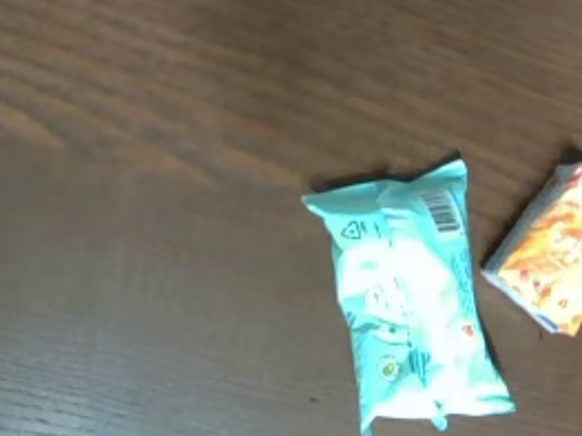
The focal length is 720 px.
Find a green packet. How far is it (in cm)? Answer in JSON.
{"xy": [397, 222], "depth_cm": 34.0}
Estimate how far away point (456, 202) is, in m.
0.36
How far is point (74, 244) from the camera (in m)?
0.34
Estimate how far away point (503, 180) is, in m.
0.38
